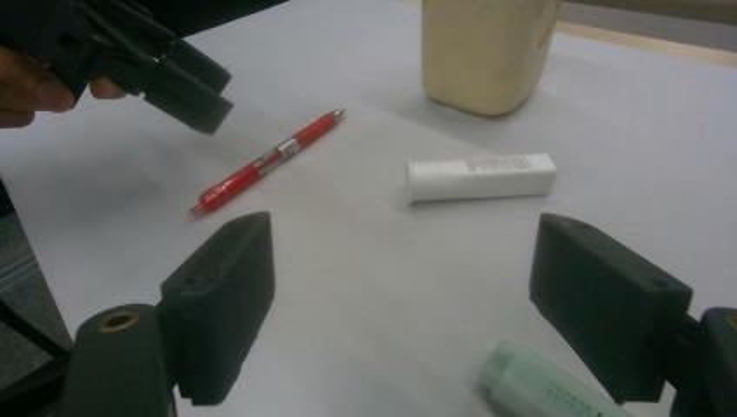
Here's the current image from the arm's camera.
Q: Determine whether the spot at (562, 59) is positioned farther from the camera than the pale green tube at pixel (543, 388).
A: Yes
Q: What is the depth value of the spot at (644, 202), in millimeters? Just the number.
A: 227
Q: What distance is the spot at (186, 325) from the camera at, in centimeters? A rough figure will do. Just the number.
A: 6
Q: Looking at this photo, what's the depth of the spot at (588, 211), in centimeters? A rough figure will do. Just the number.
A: 22
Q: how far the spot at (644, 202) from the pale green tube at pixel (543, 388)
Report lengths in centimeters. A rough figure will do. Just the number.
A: 15
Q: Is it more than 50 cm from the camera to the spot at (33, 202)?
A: No
